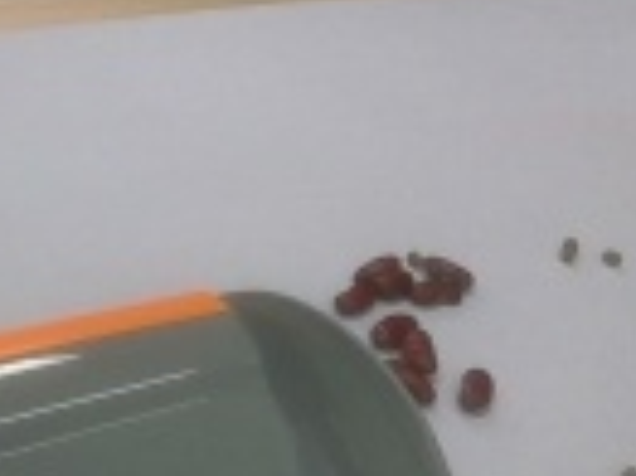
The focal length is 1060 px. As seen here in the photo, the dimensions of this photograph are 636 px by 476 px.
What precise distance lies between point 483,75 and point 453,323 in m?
0.19

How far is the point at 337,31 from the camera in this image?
1.572ft

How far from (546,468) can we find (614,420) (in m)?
0.03

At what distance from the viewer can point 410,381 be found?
268mm

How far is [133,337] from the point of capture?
25.8cm

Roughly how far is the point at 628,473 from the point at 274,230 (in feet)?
0.41

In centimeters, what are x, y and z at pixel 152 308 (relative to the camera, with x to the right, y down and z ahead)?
(-4.3, 1.8, 27.1)

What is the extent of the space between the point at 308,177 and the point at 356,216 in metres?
0.03

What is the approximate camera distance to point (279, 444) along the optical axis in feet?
0.78

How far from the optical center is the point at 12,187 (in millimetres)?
320

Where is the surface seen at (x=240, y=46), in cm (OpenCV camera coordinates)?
(-3.4, -8.0, 44.7)

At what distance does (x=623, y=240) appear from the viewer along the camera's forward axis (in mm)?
353

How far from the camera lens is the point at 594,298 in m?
0.32

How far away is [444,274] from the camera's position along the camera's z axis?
313mm

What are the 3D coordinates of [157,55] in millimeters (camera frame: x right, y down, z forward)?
(-65, -73, 424)

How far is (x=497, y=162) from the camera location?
388 millimetres

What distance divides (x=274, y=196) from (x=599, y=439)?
0.13 meters

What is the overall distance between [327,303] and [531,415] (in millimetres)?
63
